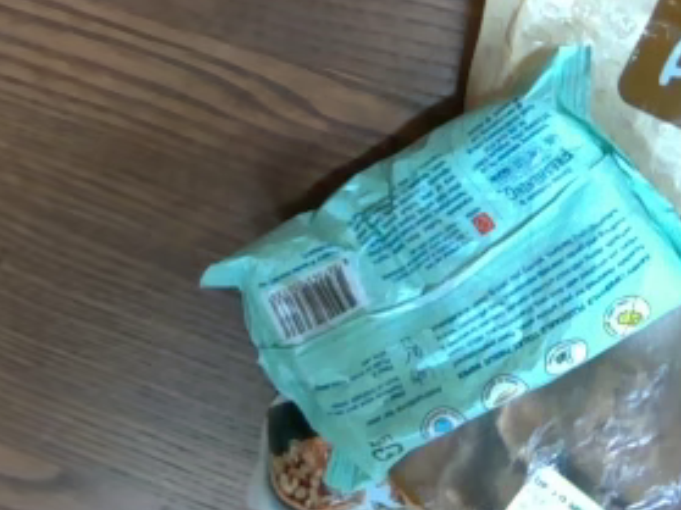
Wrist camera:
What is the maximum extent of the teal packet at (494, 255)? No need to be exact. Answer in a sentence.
I'd put the teal packet at (494, 255) at 11 centimetres.
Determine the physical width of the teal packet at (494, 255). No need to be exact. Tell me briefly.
About 7 centimetres across.
